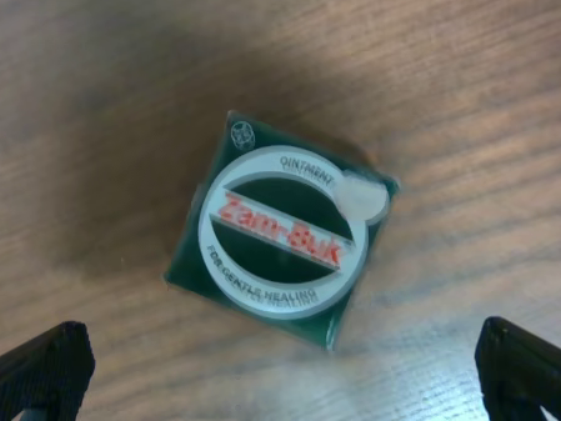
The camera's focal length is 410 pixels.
[request] Lateral offset, tool tip to the dark green Zam-Buk ointment box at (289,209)?
[reply] Right 0.6 cm.
[request] how far till the fingertips are even with the dark green Zam-Buk ointment box
[reply] 5.0 cm.
[request] How far above or below the gripper's pointing line is the dark green Zam-Buk ointment box in the wrist camera image?
[reply] Up 0.9 cm.
